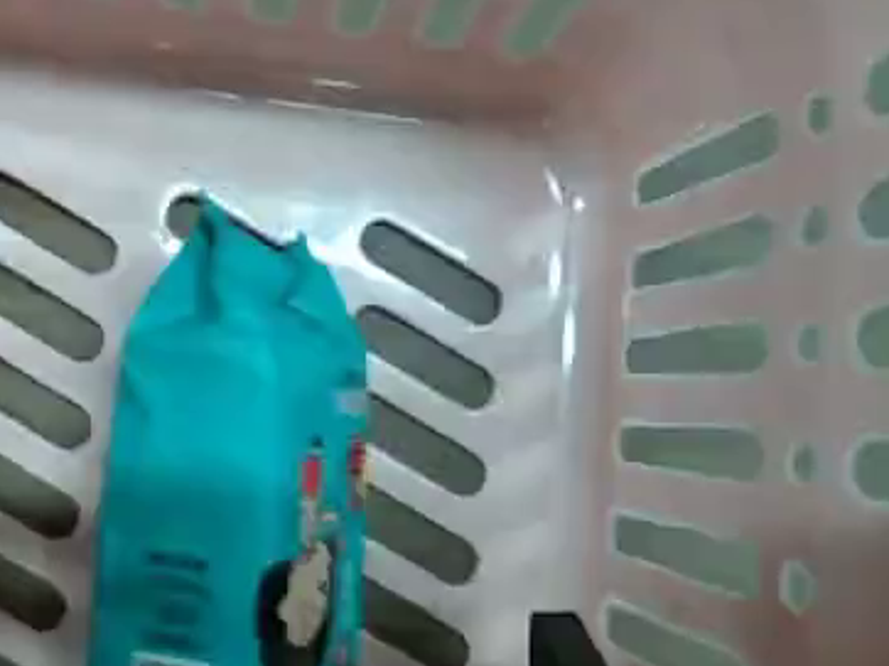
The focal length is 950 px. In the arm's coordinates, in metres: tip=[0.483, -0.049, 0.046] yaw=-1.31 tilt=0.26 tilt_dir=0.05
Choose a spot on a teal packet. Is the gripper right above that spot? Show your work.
Teal packet: pixel (222, 559)
Going straight down, the gripper lands at: (258, 622)
Offset right in the picture ≈ -0.006 m
Offset up in the picture ≈ 0.012 m
Picture right, in the arm's axes = (cos(yaw), sin(yaw)) = (cos(-1.31), sin(-1.31)) = (0.258, -0.966)
Picture up, in the arm's axes = (-sin(yaw), cos(yaw)) = (0.966, 0.258)
Move = offset right * picture right + offset up * picture up = -0.006 * (0.258, -0.966) + 0.012 * (0.966, 0.258) = (0.010, 0.009) m
Goal = tip + move = (0.483, -0.049) + (0.010, 0.009) = (0.493, -0.040) m
Length of the move = sqrt(0.010^2 + 0.009^2) = 0.013 m
Lined up (within 0.02 m)? 0.013 < 0.02, so yes
